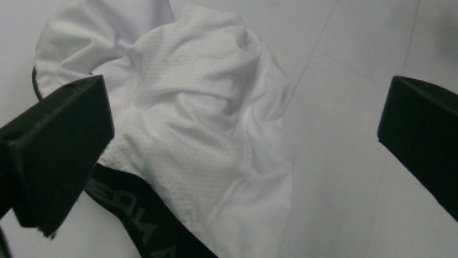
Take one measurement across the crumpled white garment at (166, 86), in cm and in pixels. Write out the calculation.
Actual size ≈ 18.4 cm
Endpoints: (66, 7), (292, 186)
Size in pixels = √((292 - 66)² + (186 - 7)²) = 288 px
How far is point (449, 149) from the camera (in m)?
0.066
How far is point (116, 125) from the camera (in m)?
0.157
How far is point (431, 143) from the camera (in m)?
0.070
